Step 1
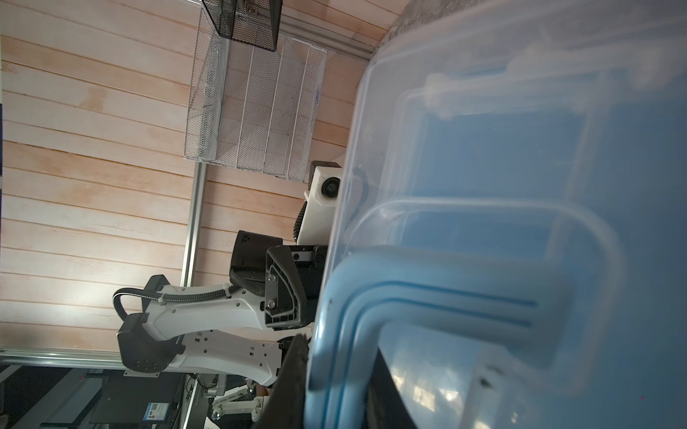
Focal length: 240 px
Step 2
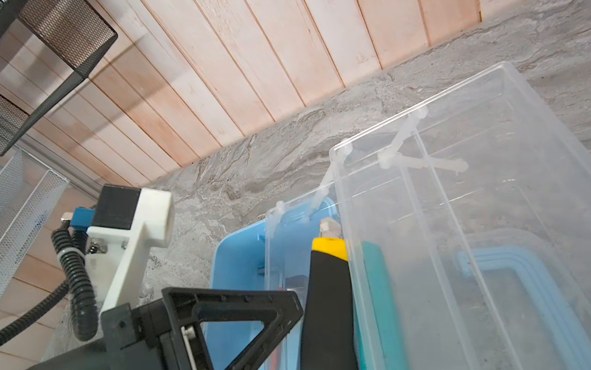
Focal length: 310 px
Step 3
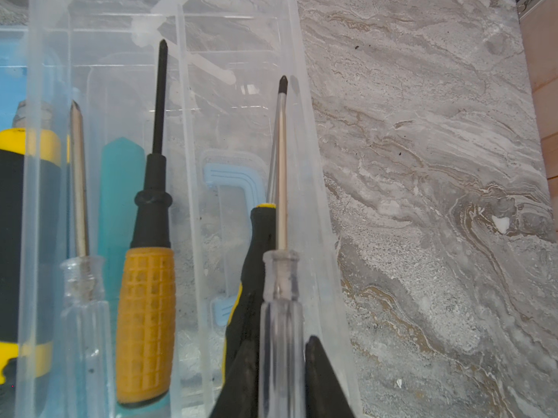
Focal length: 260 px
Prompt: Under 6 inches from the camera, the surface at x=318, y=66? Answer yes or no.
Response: No.

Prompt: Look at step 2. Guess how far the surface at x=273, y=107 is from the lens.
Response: 24.0 inches.

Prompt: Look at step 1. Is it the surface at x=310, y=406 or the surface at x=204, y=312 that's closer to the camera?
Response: The surface at x=310, y=406.

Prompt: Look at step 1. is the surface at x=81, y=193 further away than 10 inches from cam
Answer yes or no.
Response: Yes.

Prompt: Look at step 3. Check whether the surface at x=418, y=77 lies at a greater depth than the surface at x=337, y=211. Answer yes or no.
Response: Yes.

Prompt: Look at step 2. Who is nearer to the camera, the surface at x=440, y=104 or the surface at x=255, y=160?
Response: The surface at x=440, y=104.

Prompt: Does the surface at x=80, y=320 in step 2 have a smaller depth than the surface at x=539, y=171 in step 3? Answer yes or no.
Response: Yes.

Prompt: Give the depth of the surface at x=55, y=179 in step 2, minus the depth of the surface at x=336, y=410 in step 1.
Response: 23.6 inches.

